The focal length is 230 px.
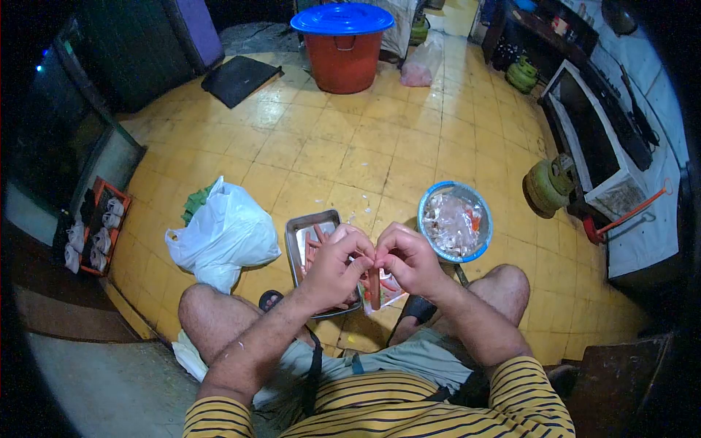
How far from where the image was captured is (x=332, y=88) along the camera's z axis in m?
1.030

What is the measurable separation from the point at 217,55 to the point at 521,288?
235.0 centimetres

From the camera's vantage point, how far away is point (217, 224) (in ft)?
2.225

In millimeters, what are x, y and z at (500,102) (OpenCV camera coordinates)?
(964, -746, 1084)

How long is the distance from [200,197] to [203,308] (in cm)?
60.2

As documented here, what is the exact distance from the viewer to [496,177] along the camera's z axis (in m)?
0.900

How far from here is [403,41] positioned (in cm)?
97.2

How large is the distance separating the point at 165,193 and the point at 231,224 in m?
0.604

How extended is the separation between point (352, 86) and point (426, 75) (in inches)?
17.52

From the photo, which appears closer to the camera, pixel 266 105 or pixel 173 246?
pixel 173 246

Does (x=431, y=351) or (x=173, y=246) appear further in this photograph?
(x=173, y=246)

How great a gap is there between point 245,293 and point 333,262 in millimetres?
608

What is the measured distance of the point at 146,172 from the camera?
901 millimetres

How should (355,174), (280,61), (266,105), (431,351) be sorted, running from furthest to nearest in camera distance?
(280,61), (266,105), (355,174), (431,351)

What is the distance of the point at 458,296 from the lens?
0.298 metres

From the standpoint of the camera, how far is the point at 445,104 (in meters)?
1.053

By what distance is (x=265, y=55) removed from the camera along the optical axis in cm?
122.0

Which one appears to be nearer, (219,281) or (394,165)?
(219,281)

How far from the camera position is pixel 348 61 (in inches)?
33.12

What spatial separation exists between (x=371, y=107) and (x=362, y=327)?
39.09 inches

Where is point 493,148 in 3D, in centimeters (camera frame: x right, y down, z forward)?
(73.7, -35.9, 96.0)

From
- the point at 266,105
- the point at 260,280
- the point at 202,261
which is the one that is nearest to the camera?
the point at 202,261

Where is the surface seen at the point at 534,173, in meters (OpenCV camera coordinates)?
(0.837, -0.203, 0.770)
